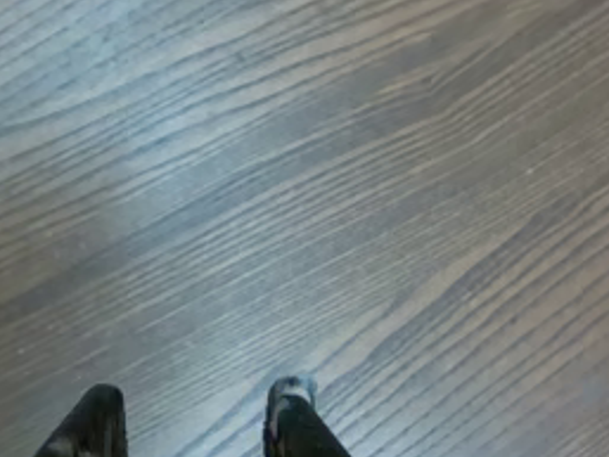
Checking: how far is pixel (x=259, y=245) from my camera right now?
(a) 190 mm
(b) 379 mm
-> b
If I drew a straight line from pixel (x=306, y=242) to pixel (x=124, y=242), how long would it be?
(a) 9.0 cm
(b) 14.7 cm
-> a
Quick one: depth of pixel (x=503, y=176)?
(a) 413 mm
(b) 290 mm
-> a
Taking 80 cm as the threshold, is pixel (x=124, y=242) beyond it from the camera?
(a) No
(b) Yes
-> a
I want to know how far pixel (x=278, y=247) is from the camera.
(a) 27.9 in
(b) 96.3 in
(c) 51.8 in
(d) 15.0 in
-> d
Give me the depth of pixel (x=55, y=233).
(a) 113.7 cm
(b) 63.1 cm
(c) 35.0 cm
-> c
